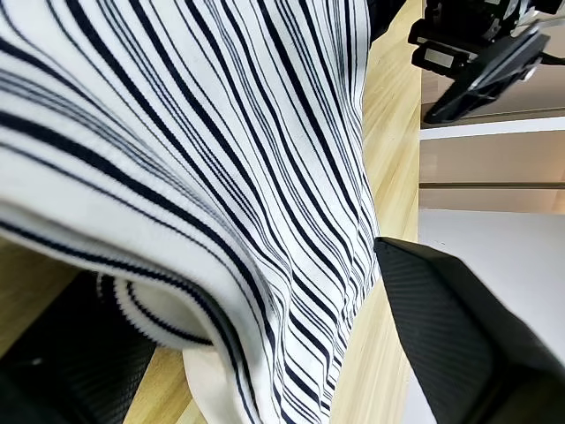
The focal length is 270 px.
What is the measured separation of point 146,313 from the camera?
70mm

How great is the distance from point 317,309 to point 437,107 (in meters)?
0.136

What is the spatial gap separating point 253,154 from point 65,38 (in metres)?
0.064

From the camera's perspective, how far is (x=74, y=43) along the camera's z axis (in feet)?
0.213

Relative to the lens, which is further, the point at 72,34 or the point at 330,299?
the point at 330,299

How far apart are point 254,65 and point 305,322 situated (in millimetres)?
129

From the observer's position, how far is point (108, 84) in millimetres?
72

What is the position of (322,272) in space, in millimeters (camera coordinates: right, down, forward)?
(26, 30, 169)

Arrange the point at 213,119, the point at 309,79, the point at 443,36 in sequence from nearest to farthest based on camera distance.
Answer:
the point at 213,119, the point at 309,79, the point at 443,36

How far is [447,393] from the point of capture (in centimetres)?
6.1

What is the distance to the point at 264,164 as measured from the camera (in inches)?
4.59

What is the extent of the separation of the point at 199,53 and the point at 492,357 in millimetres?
114

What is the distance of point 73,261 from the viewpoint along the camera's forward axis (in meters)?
0.062

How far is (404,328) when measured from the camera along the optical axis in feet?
0.258

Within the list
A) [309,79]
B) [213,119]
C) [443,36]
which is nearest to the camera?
[213,119]

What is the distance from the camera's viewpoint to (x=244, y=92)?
104 mm

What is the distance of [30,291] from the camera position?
62mm

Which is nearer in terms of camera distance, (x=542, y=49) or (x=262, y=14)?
(x=262, y=14)

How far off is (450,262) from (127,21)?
10.7cm

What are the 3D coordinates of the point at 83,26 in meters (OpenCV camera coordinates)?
(-0.050, -0.050, 0.066)

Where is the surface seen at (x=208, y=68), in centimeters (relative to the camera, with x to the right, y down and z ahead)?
(-2.6, -5.6, 9.6)

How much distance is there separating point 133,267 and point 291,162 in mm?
88

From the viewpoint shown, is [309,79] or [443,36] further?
[443,36]
